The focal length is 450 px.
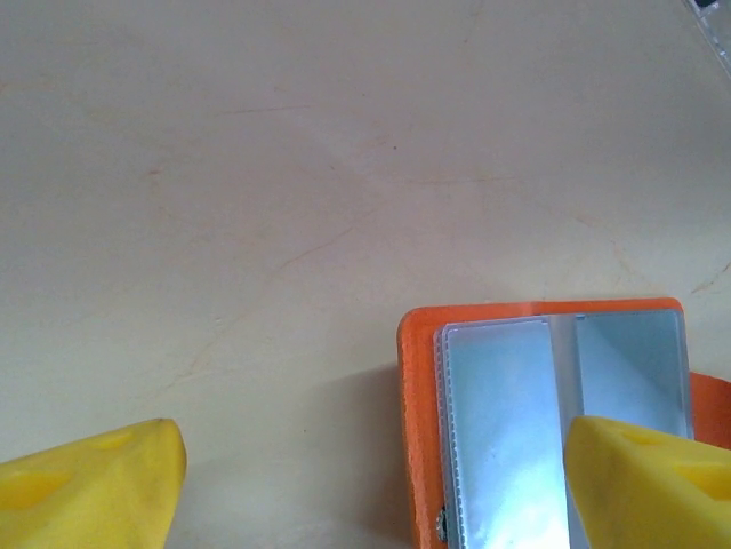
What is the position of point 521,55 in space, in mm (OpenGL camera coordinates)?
(59, 83, -170)

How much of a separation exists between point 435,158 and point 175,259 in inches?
3.55

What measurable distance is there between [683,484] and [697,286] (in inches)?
6.19

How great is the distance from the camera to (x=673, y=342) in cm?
17.2

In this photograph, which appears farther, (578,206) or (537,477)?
(578,206)

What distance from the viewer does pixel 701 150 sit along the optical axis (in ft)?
0.639

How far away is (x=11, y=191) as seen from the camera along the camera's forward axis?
0.382 ft

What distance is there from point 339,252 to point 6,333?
0.298ft

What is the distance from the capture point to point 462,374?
0.396 ft

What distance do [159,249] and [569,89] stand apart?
16.1 cm

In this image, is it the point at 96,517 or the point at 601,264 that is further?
the point at 601,264

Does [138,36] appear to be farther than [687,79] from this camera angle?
No

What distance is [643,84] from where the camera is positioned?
188mm

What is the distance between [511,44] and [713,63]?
107 millimetres

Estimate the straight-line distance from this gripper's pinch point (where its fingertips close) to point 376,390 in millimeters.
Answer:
48

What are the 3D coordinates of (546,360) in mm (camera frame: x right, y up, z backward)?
(56, -27, -139)

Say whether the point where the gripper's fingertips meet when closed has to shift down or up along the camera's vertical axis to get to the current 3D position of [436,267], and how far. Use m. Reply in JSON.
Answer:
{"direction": "up", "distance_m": 0.037}

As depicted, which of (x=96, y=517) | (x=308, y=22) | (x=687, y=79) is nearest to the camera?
(x=96, y=517)

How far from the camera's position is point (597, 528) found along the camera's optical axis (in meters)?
0.083

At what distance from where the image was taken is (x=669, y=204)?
186 mm

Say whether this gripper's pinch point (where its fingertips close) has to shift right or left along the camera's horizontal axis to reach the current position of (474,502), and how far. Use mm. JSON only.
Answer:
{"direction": "right", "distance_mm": 27}

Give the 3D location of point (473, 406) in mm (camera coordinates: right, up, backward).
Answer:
(29, -36, -121)

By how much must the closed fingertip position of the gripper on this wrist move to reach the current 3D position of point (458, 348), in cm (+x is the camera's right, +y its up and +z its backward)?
(2.3, 1.5, -2.8)

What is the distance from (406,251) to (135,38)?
10.2 centimetres

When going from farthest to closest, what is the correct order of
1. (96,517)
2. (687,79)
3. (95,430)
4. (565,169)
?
(687,79) → (565,169) → (95,430) → (96,517)

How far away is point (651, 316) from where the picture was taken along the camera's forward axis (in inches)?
6.68

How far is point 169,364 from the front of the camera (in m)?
0.124
